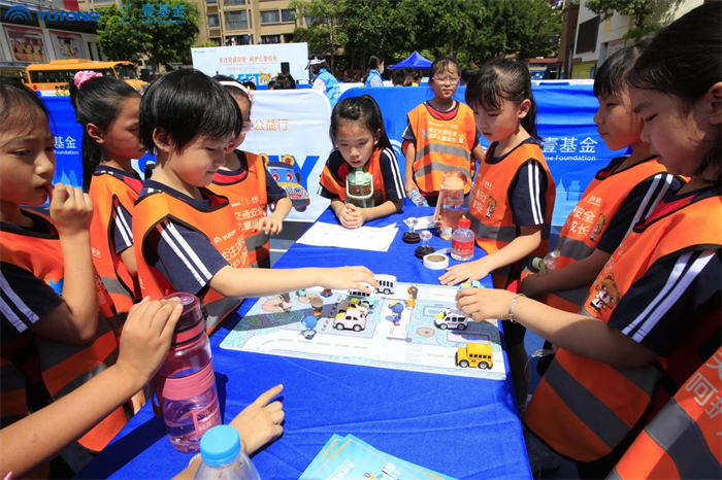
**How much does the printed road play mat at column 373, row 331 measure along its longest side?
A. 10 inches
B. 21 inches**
B.

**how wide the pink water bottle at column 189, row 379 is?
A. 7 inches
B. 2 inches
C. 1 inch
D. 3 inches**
D.

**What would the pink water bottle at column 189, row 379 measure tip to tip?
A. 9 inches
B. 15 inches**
A.

